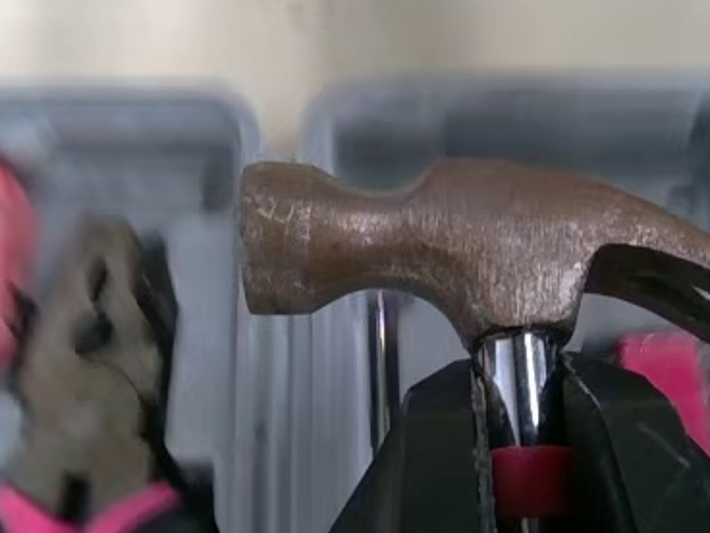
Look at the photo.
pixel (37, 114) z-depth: 0.176 meters
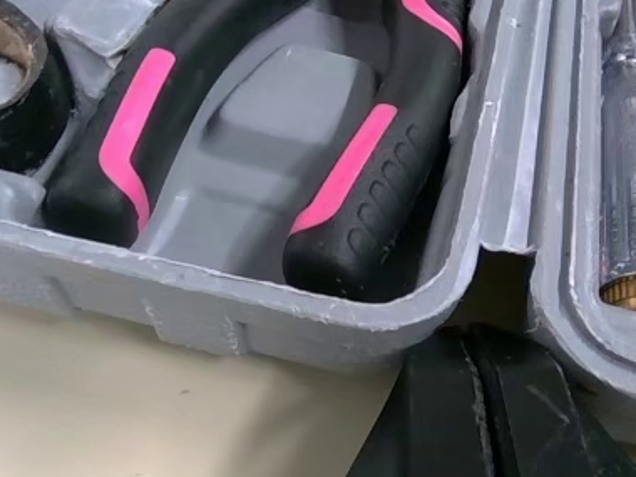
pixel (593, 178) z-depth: 0.092 meters
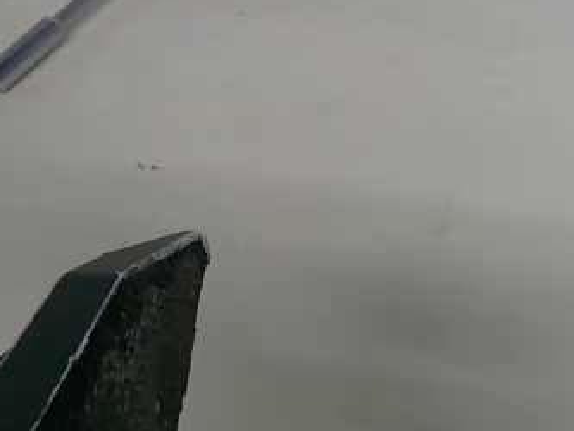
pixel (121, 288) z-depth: 0.073 meters
